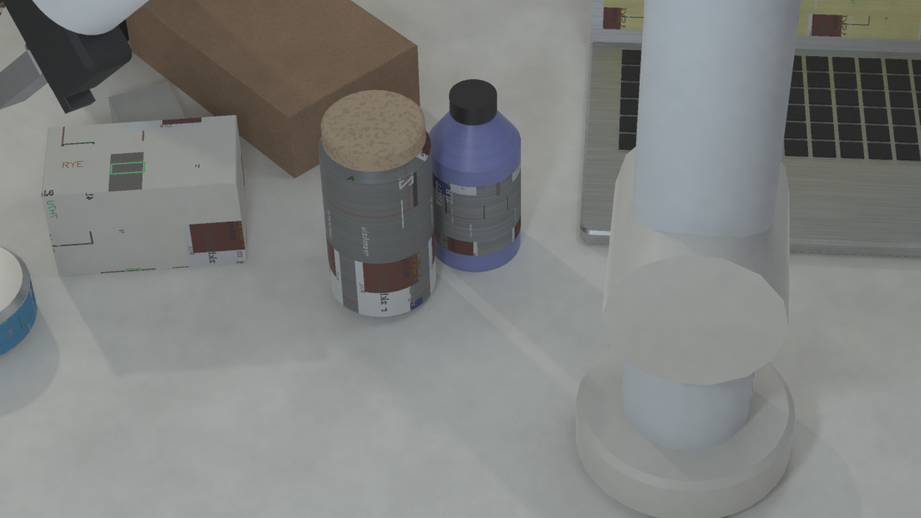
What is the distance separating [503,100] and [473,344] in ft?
0.802

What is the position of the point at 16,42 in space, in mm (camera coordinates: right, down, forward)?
(-334, -163, 1494)

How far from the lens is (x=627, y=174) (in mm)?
1101

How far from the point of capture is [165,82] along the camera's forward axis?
4.634 feet

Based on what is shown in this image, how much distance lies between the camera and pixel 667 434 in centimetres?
114.1

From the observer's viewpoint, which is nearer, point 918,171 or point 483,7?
point 918,171

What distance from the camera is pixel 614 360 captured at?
1.199 metres

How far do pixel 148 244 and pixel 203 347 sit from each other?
8.5cm

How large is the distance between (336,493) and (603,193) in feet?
0.989

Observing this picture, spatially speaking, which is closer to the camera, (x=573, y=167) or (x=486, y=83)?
(x=486, y=83)

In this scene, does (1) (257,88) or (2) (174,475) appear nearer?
(2) (174,475)

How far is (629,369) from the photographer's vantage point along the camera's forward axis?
113.5 centimetres

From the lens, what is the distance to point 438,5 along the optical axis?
1.518 meters

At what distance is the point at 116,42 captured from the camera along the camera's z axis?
0.992m

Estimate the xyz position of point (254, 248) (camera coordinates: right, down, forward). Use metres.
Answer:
(-0.138, -0.007, 1.327)

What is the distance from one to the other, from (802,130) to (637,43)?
14.9cm

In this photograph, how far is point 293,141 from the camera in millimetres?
1354
